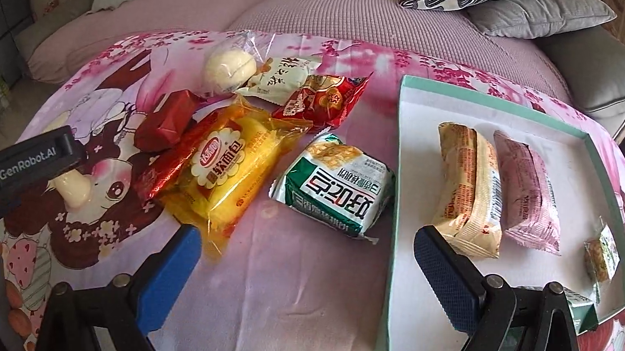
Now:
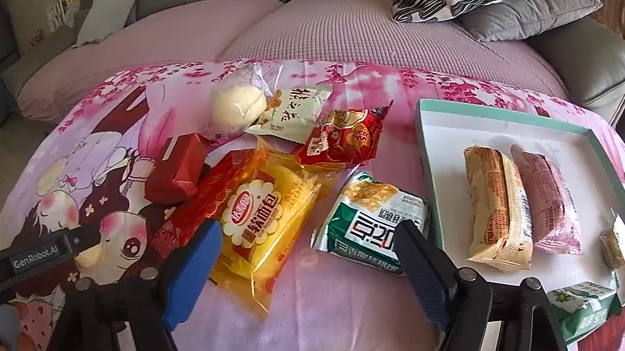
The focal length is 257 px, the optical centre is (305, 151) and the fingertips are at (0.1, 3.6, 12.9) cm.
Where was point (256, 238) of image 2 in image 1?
[217, 179]
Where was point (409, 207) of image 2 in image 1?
[370, 170]
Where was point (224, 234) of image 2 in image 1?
[191, 175]
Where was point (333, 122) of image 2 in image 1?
[311, 86]
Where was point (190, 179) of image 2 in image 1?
[174, 129]
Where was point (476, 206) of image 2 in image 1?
[446, 183]
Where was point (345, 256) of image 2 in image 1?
[303, 211]
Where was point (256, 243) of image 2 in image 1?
[217, 184]
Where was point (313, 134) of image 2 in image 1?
[292, 97]
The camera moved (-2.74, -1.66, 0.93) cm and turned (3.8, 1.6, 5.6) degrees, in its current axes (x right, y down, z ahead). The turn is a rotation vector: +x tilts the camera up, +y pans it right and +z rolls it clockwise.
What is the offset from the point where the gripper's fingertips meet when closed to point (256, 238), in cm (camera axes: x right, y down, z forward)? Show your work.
Same point in image 1: (217, 179)
Lens distortion: small
Without the rotation = (217, 179) rotated by (-3.8, -1.6, -5.6) degrees = (212, 206)
Shift in x = 212 - 256 = -44 px
Pixels from centre = 212 - 305 = -93 px
Depth = (focal length * move right - pixels from centre * move ahead) / shift = (257 * (-2.74) - (-93) * 0.93) / (-44) = (-704.18 - (-86.49)) / (-44) = -617.69 / (-44) = 14.0 cm
Right of the camera ≈ -2.8 cm
Down from the camera ≈ 5.0 cm
From the fingertips = (right, down, depth) - fingertips = (-2.8, 5.0, 14.0) - (0.1, 3.6, 12.9) = (-2.9, 1.4, 1.1) cm
Would the fingertips close on that exact spot? maybe
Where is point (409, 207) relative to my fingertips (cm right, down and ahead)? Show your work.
Same point in image 1: (370, 170)
Lens distortion: too large to triangulate
Estimated depth ≈ 15.1 cm
Right of the camera ≈ 6.6 cm
Down from the camera ≈ 3.6 cm
From the fingertips = (right, down, depth) - fingertips = (6.6, 3.6, 15.1) - (0.1, 3.6, 12.9) = (6.5, 0.0, 2.2) cm
Would the fingertips close on that exact spot? no
